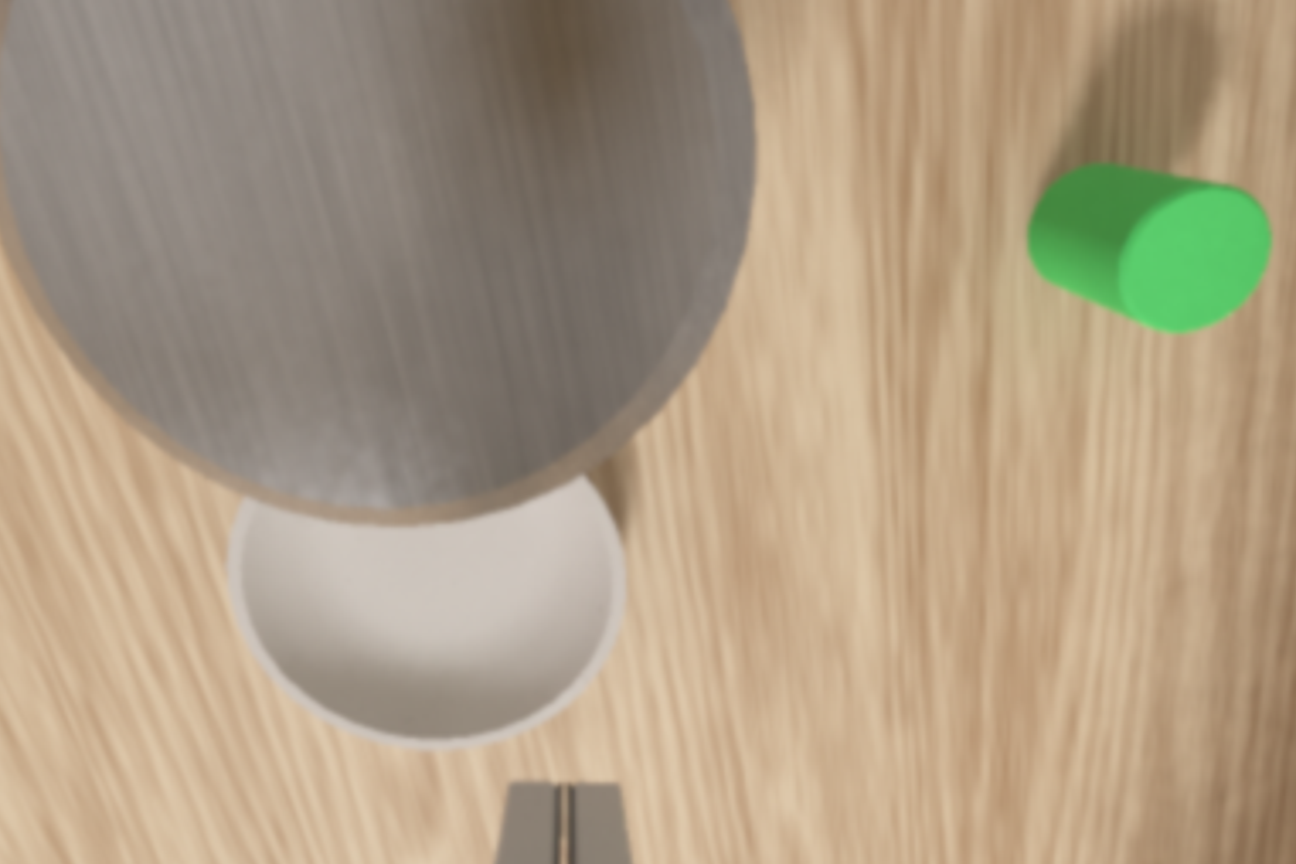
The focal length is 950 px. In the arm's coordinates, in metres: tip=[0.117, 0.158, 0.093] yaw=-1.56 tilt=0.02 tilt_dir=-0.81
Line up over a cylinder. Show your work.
Cylinder: at (1151, 243)
Spot straight below the gripper: (561, 546)
Error right in the image ≈ 0.102 m
Error up in the image ≈ 0.076 m
Image right, in the arm's axes = (cos(yaw), sin(yaw)) = (cos(-1.56), sin(-1.56)) = (0.011, -1.000)
Image up, in the arm's axes = (-sin(yaw), cos(yaw)) = (1.000, 0.011)
Move = error right × image right + error up × image up = 0.102 × (0.011, -1.000) + 0.076 × (1.000, 0.011) = (0.077, -0.101) m
New position = tip + move = (0.117, 0.158) + (0.077, -0.101) = (0.194, 0.057) m
Distance to move = √(0.077² + (-0.101)²) = 0.127 m
Lined up to begin with (within 0.02 m)? 0.127 ≥ 0.02, so no
